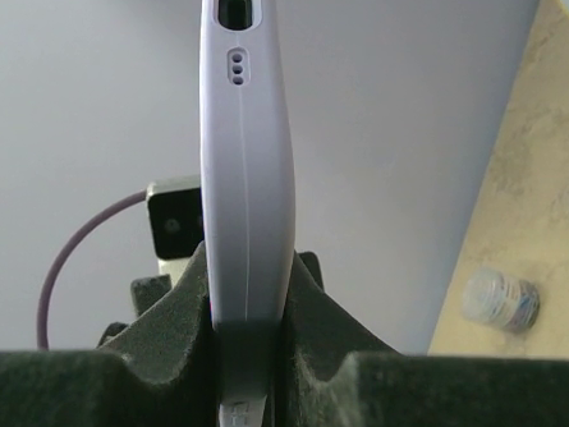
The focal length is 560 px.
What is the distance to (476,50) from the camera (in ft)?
2.751

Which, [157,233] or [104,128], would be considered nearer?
[157,233]

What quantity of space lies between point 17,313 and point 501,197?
0.676m

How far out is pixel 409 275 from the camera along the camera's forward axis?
32.26 inches

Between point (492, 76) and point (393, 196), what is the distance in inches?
9.33

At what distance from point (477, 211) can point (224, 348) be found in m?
0.755

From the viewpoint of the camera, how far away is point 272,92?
8.1cm

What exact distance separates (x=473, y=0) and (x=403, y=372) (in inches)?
36.02

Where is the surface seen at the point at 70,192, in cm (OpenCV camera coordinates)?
(-30.6, -3.0, 77.6)

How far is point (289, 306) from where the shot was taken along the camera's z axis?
0.320 ft

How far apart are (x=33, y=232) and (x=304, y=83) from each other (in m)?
0.445

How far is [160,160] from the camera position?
78.9 cm

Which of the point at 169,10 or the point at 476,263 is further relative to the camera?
the point at 169,10

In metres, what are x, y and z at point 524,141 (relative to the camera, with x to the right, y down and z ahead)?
(0.304, -0.092, 0.718)

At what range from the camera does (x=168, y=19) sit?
31.35 inches

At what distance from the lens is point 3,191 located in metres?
0.767

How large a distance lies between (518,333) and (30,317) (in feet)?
2.061

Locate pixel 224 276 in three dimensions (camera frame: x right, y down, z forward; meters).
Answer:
(-0.009, 0.009, 0.081)

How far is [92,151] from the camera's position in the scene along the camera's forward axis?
78.1 cm

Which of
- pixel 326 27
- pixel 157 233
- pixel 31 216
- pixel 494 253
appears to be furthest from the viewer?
pixel 326 27

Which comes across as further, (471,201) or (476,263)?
(471,201)

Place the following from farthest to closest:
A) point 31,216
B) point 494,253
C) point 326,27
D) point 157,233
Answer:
point 326,27 > point 31,216 > point 494,253 > point 157,233

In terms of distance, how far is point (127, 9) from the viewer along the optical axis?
0.791m
